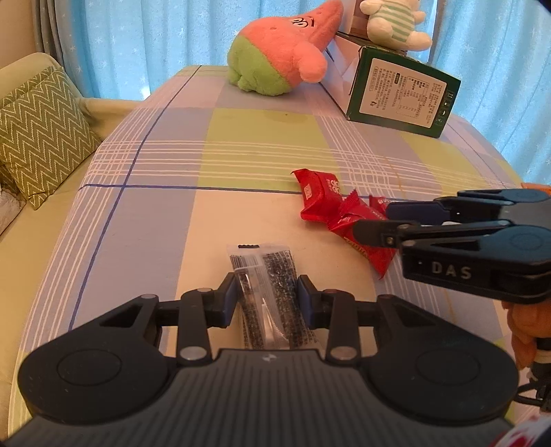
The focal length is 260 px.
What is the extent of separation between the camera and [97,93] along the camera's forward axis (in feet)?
2.811

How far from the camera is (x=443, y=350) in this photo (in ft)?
0.170

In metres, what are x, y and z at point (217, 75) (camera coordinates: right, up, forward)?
(-0.104, 0.285, 0.454)

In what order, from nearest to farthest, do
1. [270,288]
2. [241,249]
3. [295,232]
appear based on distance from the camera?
[270,288] → [241,249] → [295,232]

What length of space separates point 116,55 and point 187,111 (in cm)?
78.7

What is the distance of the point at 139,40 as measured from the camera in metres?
0.676

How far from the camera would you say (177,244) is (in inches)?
7.44

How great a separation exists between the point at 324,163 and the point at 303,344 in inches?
7.91

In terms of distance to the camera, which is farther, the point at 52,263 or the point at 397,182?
the point at 397,182

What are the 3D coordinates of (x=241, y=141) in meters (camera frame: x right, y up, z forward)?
(-0.032, 0.088, 0.288)

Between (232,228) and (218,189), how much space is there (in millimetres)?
47

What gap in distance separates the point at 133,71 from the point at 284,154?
89.0 centimetres

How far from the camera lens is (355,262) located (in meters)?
0.195

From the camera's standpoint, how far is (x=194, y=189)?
23.0 centimetres

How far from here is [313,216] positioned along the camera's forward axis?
0.206m

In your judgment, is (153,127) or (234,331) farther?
(153,127)

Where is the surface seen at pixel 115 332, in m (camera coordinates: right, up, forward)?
(-0.046, -0.034, 0.061)

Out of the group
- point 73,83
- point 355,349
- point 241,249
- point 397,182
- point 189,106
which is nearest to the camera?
point 355,349

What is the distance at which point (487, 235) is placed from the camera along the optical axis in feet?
0.302

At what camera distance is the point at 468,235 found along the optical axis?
0.101 metres

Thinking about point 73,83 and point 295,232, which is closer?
point 295,232

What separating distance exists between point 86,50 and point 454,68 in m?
1.348

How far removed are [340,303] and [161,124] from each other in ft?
1.016
